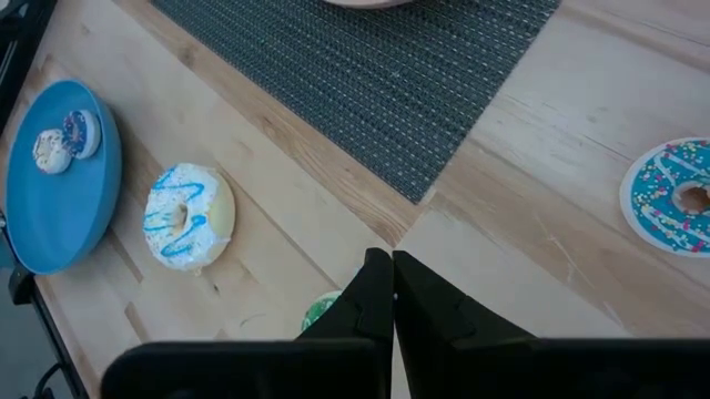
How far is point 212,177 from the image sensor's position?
0.871 feet

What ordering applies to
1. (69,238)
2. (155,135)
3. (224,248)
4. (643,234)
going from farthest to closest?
(69,238) > (155,135) > (224,248) > (643,234)

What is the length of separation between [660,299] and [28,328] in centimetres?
58.5

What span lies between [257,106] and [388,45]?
4.41 inches

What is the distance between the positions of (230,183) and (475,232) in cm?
19.0

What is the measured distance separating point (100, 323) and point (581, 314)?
40.8 centimetres

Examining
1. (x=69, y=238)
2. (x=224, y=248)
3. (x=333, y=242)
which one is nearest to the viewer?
(x=333, y=242)

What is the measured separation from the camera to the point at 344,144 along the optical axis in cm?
24.1

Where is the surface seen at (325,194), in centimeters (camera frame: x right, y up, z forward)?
(-2.1, 0.5, 24.4)

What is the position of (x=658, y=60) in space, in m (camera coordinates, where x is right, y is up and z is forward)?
(0.141, 0.066, 0.166)

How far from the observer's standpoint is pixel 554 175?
7.16 inches

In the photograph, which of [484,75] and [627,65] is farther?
[484,75]

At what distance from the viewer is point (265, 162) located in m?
0.271

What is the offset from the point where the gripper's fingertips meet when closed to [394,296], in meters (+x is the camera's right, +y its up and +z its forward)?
(-0.002, -0.003, -0.029)

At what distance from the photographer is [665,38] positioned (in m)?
0.166

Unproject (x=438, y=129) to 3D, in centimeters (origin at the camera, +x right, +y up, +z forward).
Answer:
(4.8, 4.3, 21.1)

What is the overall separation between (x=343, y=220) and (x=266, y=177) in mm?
74

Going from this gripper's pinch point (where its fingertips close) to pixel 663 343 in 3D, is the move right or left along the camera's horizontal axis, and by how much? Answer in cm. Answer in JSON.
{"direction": "right", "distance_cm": 2.0}

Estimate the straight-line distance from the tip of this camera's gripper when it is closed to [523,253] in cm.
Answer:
10.7

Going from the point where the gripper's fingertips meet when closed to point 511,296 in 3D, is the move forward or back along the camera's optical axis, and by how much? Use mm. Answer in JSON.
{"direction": "forward", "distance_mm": 77}

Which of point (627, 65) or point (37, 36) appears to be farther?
point (37, 36)

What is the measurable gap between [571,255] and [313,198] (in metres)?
0.156

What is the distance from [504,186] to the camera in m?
0.192

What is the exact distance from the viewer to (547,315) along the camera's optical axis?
17.7cm

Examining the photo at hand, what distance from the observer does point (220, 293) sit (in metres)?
0.281

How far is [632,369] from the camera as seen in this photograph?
0.117ft

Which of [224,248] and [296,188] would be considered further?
[224,248]
